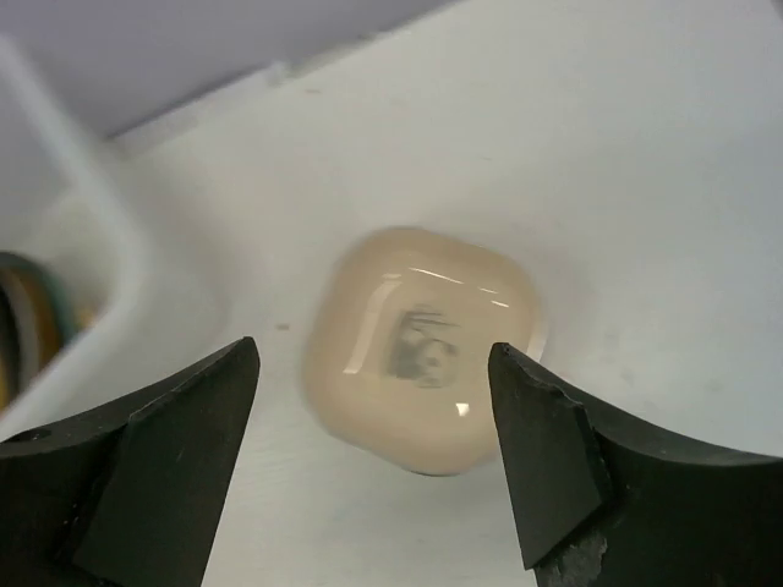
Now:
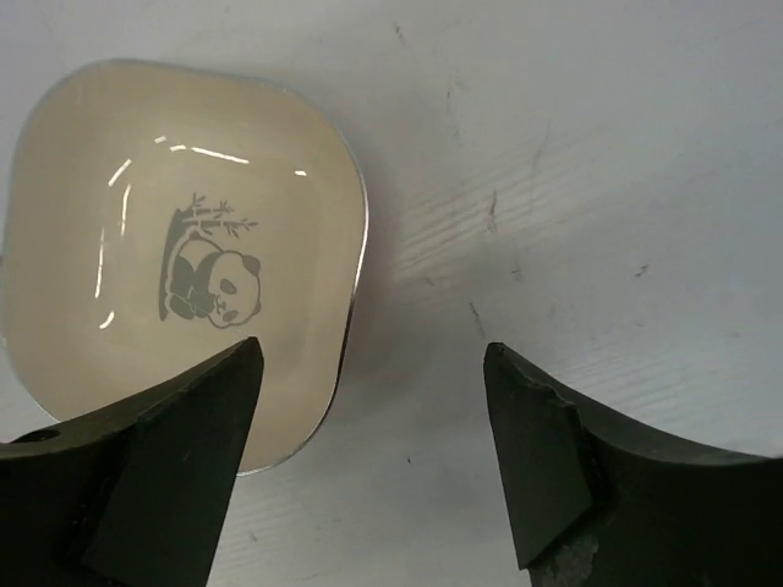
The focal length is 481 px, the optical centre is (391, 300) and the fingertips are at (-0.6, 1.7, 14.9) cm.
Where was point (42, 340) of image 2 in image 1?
[318, 377]
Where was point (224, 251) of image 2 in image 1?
[433, 339]
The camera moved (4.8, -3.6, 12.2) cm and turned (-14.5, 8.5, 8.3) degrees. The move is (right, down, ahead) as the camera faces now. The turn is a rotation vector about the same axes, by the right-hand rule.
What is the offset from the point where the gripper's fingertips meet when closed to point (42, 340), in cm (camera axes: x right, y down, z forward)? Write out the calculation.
Match in image 1: (318, 377)
Lens distortion: small
Corrected for the turn = (318, 377) rotated by (14.5, -8.5, -8.3) degrees = (247, 270)
Disparity in x = 247 − 42 = 205 px
Pixels from centre = 247 − 391 = -144 px
Depth = (focal length × move right − pixels from centre × move ahead) / disparity = (481 × 4.8 − (-144) × 12.2) / 205 = (2308.8 − (-1756.8)) / 205 = 4065.6 / 205 = 19.8 cm
Right of the camera ≈ -14.6 cm
Down from the camera ≈ 1.7 cm
Offset = (right, down, depth) − fingertips = (-14.6, 1.7, 19.8) − (-0.6, 1.7, 14.9) = (-14.0, 0.0, 4.9) cm
Between the fingers? no
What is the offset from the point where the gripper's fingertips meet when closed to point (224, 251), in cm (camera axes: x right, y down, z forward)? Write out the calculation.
Match in image 1: (433, 339)
Lens distortion: small
Corrected for the turn = (433, 339) rotated by (14.5, -8.5, -8.3) degrees = (358, 215)
Disparity in x = 358 − 224 = 134 px
Pixels from centre = 358 − 391 = -33 px
Depth = (focal length × move right − pixels from centre × move ahead) / disparity = (481 × 4.8 − (-33) × 12.2) / 134 = (2308.8 − (-402.6)) / 134 = 2711.4 / 134 = 20.2 cm
Right of the camera = (x − centre x) × depth / focal length = (224 − 391) × 20.2 / 481 = -7.0 cm
Down from the camera = (y − centre y) × depth / focal length = (251 − 300) × 20.2 / 481 = -2.1 cm
Offset = (right, down, depth) − fingertips = (-7.0, -2.1, 20.2) − (-0.6, 1.7, 14.9) = (-6.4, -3.8, 5.3) cm
Between the fingers? no
